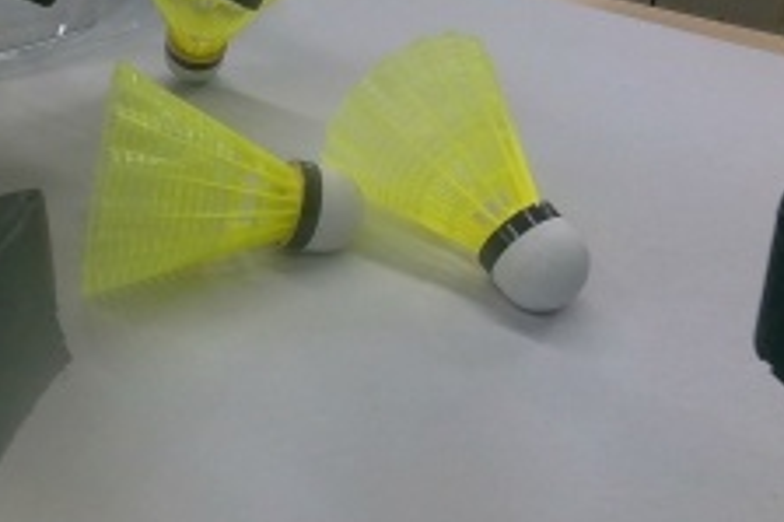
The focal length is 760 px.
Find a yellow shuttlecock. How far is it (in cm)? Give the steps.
Position in the image: (425, 141)
Opposite edges: (382, 60), (495, 281)
Span in the image = √((495 − 382)² + (281 − 60)²) = 248 px
Real span ≈ 7.3 cm
Depth = focal length × real span ÷ span in the image = 760 × 7.3 ÷ 248 = 22.4 cm
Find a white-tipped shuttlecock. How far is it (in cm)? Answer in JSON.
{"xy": [201, 15], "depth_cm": 29.3}
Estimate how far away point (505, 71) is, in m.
0.364
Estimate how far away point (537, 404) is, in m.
0.183
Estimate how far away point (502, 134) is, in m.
0.223
